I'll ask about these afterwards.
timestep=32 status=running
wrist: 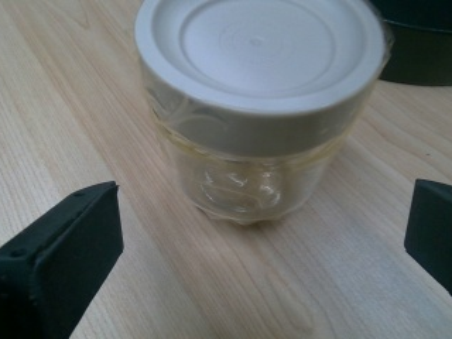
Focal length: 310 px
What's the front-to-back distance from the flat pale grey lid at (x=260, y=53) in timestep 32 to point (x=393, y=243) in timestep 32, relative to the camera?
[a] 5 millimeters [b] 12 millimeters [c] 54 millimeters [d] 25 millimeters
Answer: [c]
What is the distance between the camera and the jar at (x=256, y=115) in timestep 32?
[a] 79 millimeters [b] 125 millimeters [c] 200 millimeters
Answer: [a]
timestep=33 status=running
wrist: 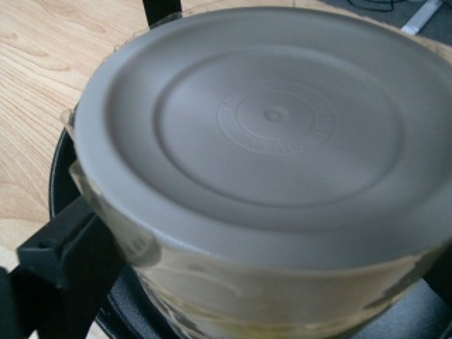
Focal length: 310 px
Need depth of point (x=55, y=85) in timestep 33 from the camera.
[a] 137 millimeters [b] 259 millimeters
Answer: [b]
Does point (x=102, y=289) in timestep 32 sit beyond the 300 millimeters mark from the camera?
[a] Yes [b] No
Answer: [b]
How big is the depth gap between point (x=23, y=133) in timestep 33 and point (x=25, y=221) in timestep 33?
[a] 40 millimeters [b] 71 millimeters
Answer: [a]
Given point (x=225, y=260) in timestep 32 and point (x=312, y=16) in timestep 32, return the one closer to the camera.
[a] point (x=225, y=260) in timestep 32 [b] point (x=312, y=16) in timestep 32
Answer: [b]
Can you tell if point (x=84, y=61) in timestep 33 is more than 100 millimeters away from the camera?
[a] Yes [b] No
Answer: [a]
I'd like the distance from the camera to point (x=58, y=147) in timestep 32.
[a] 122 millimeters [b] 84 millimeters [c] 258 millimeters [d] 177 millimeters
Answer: [d]
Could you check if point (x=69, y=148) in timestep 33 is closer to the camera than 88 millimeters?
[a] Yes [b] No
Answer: [b]
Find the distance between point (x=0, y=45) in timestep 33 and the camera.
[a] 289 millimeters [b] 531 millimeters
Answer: [a]
